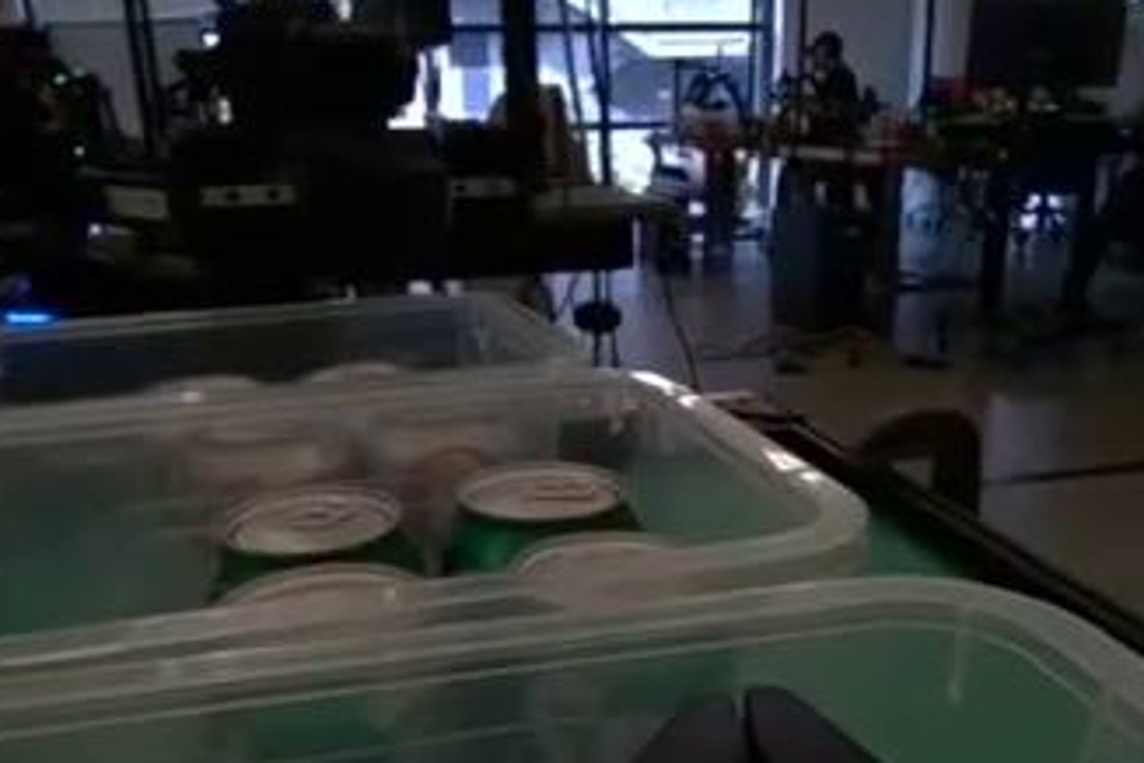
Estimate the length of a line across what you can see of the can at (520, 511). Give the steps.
Real size ≈ 5.5 cm
Edge pixels: (452, 532), (620, 482)
Size in pixels = √((620 − 452)² + (532 − 482)²) = 175 px
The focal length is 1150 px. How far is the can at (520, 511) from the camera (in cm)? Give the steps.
Depth = focal length × real size ÷ size in pixels = 1150 × 5.5 ÷ 175 = 36.1 cm
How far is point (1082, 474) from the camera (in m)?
3.422
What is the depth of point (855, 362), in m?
4.710
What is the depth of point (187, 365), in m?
0.513
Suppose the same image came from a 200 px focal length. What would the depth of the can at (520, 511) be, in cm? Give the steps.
Depth = focal length × real size ÷ size in pixels = 200 × 5.5 ÷ 175 = 6.3 cm
